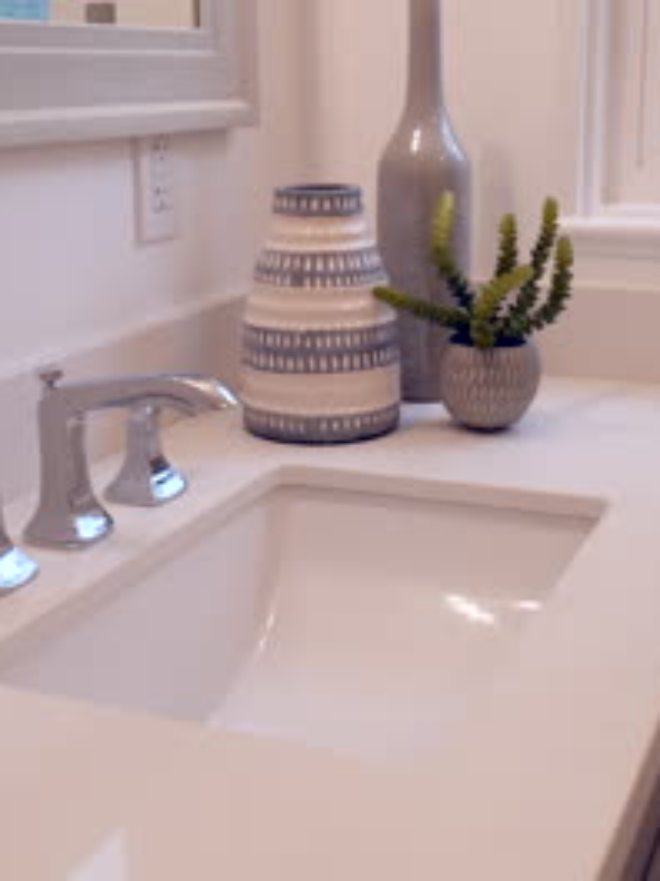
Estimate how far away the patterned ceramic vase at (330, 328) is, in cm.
123.3
